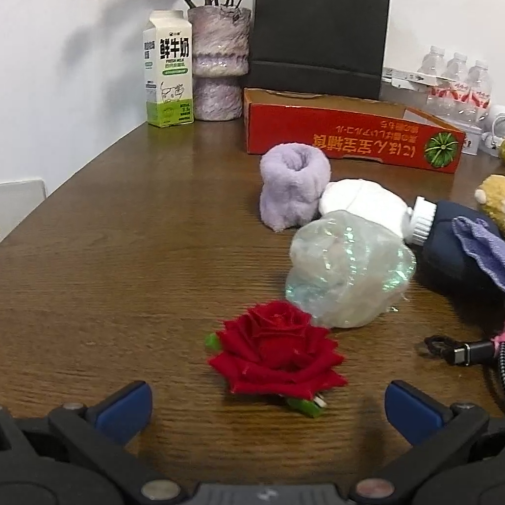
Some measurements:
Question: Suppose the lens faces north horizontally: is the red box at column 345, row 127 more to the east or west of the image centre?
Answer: East.

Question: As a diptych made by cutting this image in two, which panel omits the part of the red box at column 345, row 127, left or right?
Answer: Left.

